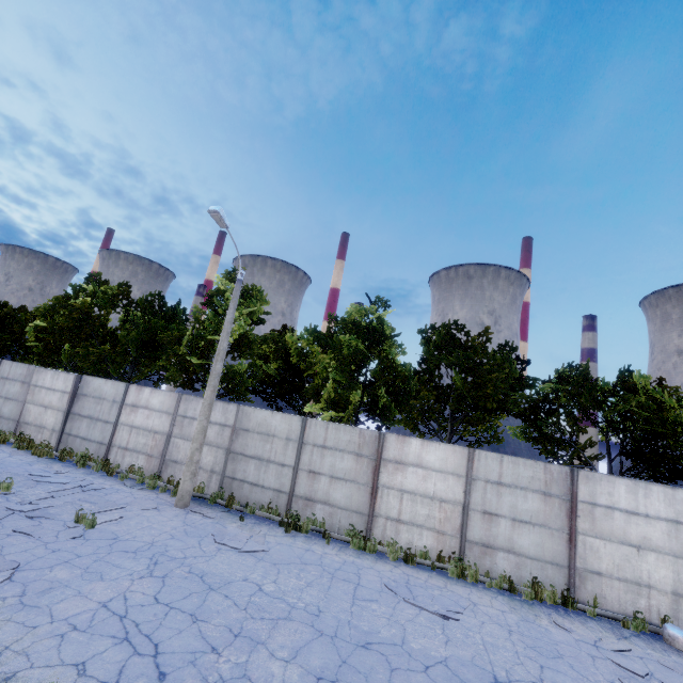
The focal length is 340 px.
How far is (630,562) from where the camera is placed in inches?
384

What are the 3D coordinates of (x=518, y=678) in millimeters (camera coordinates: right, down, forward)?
(3218, 6135, 6223)

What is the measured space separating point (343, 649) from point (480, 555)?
6431 millimetres

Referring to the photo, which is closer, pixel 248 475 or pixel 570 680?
pixel 570 680

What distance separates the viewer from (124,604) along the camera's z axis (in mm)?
6270

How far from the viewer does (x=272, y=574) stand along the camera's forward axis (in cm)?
836

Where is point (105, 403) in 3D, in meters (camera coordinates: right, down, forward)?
(-11.13, 2.94, 16.08)

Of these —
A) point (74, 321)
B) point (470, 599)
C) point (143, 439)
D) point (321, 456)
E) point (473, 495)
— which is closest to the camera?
point (470, 599)

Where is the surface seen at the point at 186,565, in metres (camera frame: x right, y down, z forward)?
(-3.67, 5.28, 8.06)

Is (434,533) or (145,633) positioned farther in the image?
(434,533)

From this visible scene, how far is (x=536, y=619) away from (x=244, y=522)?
8.71 m

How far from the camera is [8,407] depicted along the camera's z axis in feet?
58.0

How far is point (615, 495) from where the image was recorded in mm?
10195

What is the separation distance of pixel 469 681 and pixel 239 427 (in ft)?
34.2

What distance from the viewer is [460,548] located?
1088 centimetres

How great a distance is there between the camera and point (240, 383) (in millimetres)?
19109

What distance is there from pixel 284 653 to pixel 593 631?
7937mm

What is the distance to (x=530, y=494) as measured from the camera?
35.4 feet

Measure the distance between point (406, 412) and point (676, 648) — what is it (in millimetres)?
9845

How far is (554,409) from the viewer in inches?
621

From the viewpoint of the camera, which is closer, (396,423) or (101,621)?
(101,621)

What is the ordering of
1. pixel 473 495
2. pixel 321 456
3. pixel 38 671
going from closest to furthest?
pixel 38 671 < pixel 473 495 < pixel 321 456

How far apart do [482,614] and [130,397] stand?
1569 centimetres
